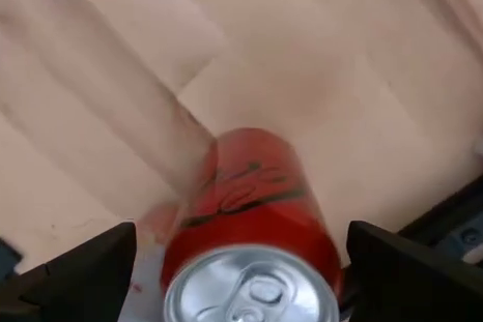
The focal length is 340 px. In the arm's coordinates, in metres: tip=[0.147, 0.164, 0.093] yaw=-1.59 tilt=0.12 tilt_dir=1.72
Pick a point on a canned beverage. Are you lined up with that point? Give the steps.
Canned beverage: at (252, 268)
Where the gripper would land: (247, 233)
Gap right in the picture ≈ 0.002 m
Gap up in the picture ≈ 0.001 m
Picture right, in the arm's axes = (cos(yaw), sin(yaw)) = (cos(-1.59), sin(-1.59)) = (-0.019, -1.000)
Picture up, in the arm's axes = (-sin(yaw), cos(yaw)) = (1.000, -0.019)
Move = gap right * picture right + gap up * picture up = 0.002 * (-0.019, -1.000) + 0.001 * (1.000, -0.019) = (0.001, -0.002) m
Goal = tip + move = (0.147, 0.164) + (0.001, -0.002) = (0.148, 0.162) m
Length of the move = sqrt(0.001^2 + (-0.002)^2) = 0.002 m
Lined up (within 0.02 m)? 0.002 < 0.02, so yes
